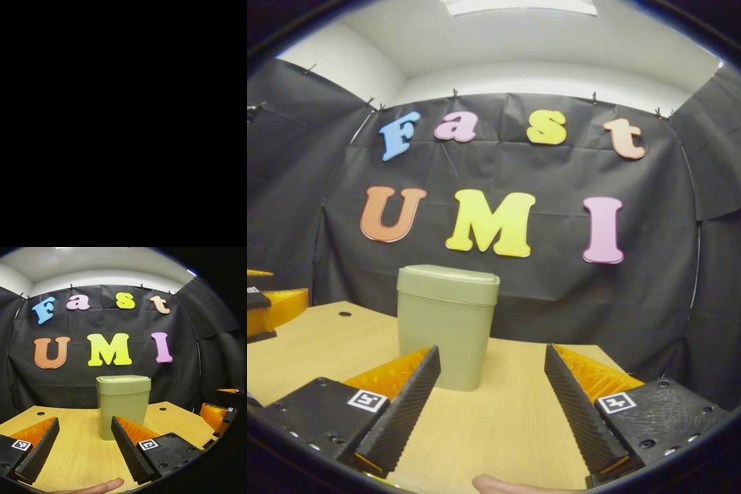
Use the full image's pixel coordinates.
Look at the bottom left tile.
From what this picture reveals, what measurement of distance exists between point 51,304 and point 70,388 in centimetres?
92.4

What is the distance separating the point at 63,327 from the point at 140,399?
845 millimetres

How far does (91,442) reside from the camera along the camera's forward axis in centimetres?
32.4

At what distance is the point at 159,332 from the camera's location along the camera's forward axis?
92.4 cm

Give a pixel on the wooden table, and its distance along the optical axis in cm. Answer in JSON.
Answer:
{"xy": [78, 452], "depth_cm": 24.7}

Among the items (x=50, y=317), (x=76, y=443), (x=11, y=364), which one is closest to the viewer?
(x=76, y=443)

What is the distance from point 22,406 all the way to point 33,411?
0.23 meters

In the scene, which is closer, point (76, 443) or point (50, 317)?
point (76, 443)

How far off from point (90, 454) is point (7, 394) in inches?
32.36

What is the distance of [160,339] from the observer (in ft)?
3.00

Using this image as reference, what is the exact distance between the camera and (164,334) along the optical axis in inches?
36.37

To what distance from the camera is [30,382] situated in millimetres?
601

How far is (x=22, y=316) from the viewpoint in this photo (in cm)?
57.1

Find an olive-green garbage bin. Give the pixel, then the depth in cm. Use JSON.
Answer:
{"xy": [122, 408], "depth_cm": 34.5}

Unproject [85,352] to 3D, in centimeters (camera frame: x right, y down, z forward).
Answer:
(-28.9, -15.7, 79.2)

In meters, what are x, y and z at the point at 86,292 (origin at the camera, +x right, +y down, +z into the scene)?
(-0.288, -0.923, 0.816)

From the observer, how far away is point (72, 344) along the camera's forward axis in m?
0.76

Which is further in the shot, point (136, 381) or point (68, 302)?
point (68, 302)

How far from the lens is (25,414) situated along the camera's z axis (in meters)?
0.42
